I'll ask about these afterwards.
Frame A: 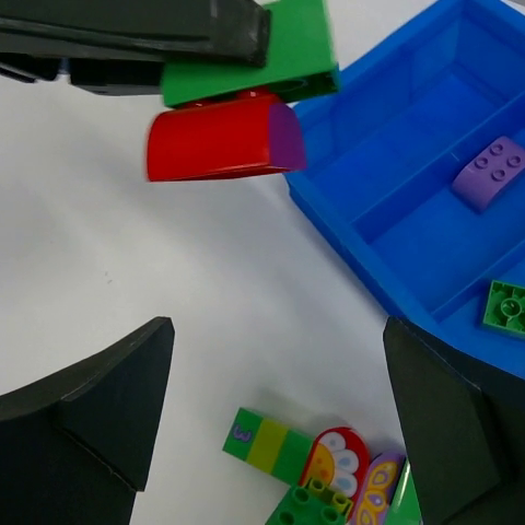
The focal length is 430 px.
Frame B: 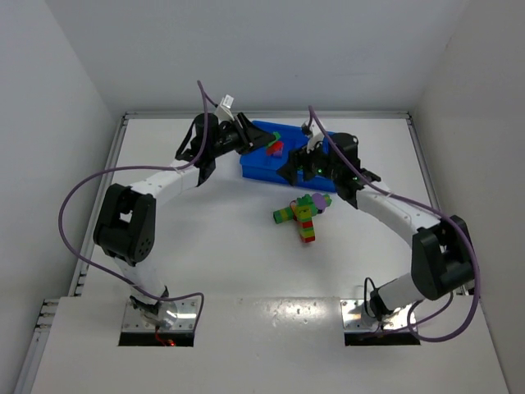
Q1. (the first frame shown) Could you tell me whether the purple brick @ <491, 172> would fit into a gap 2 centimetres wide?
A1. no

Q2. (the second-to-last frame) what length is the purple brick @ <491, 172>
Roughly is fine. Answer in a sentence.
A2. From one end to the other, the purple brick @ <491, 172> is roughly 6 centimetres.

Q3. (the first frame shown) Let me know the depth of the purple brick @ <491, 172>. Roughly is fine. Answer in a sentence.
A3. The purple brick @ <491, 172> sits 32 centimetres from the camera.

